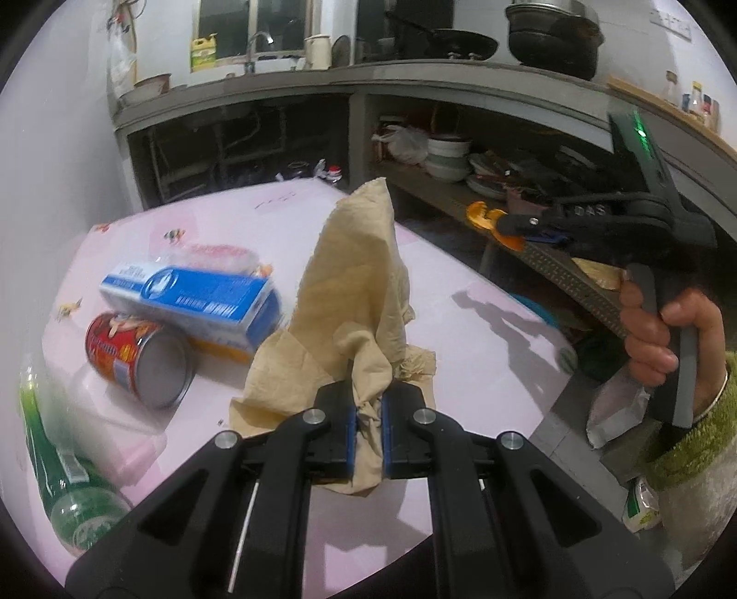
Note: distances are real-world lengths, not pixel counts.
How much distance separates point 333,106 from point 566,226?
1.542 meters

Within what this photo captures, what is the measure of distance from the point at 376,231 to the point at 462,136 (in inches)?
39.30

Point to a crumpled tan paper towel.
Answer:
[359,286]

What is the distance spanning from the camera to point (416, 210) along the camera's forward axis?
1.373 metres

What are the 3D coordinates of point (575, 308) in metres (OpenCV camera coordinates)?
(0.644, 0.051, 0.722)

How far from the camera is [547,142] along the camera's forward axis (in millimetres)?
746

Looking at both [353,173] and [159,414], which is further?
[353,173]

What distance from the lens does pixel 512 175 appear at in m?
0.627

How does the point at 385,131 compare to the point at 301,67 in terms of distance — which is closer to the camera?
the point at 385,131

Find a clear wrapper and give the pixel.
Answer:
(216, 254)

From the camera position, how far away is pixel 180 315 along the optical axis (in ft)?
0.547

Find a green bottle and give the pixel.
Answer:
(64, 483)

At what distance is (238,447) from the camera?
6.3 centimetres

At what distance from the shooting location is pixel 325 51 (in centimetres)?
118.5

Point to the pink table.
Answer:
[469,322]

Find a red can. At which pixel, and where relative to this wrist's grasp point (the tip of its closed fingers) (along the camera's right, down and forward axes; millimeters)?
[137, 363], offset (-151, 11, 2)

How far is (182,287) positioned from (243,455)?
0.166m

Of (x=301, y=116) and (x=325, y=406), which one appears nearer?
(x=325, y=406)

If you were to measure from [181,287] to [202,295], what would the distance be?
26mm

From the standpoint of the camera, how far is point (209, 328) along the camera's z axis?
17.1cm

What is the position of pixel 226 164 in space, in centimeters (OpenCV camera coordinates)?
(-76.1, -67.4, 124.2)

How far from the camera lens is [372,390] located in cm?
9.4
